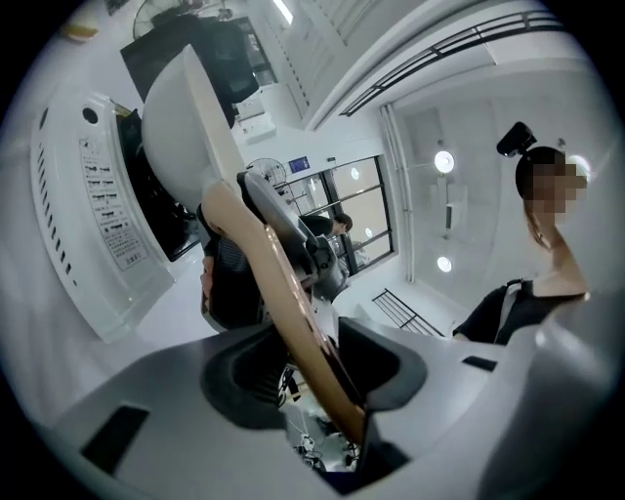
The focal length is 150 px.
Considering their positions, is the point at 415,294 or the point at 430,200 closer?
the point at 430,200

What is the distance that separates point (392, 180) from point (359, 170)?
1077mm

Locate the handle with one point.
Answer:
[284,292]

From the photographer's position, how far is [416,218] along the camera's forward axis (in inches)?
175.11

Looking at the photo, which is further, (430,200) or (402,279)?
(402,279)

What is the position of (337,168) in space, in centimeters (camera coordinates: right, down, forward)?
(65.8, -224.9, 375.0)

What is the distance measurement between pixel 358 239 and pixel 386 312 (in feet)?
9.507

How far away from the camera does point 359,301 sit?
5.441 m

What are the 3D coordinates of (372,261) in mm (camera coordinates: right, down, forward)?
(2226, 432, 5345)

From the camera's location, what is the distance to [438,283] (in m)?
4.485

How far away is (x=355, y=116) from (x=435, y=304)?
656.4cm

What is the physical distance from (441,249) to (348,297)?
144.12 inches

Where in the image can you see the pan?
(180, 128)

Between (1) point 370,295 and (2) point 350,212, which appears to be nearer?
(2) point 350,212

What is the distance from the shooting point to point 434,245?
4271 mm

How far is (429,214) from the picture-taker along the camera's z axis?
13.151 ft

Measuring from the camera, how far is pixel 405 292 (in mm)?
5230

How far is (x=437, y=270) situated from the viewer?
4.401 meters

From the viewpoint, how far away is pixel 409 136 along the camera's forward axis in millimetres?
3454
